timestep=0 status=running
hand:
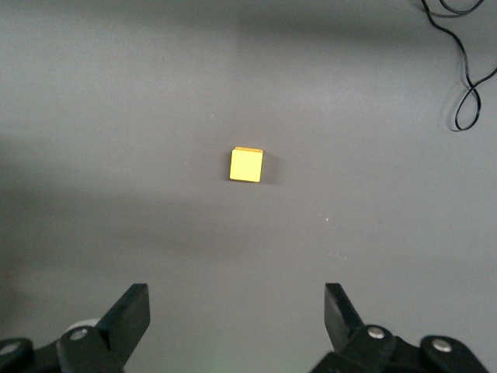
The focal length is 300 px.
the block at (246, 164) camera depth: 50.3 cm
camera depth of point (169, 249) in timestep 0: 59.1 cm
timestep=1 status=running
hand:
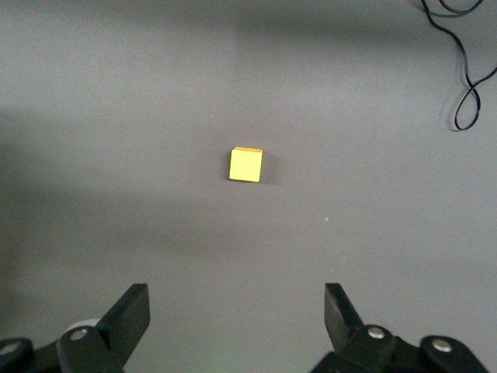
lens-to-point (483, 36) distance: 49.3 cm
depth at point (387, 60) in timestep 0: 50.5 cm
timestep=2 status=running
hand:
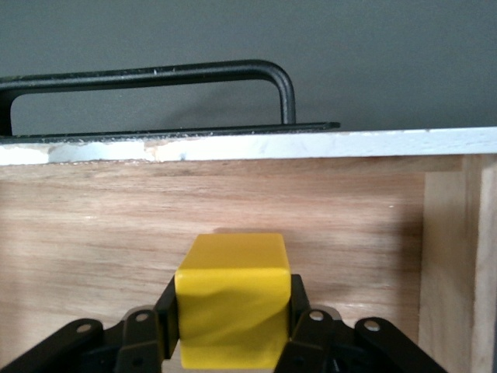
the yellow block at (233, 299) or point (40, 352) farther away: the yellow block at (233, 299)
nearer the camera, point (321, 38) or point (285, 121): point (285, 121)
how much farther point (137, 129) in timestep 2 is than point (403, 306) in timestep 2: 10.1 cm
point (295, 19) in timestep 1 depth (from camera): 49.8 cm
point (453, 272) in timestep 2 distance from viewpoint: 14.3 cm
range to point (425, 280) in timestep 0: 58.3 cm
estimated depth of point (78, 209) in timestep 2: 18.6 cm
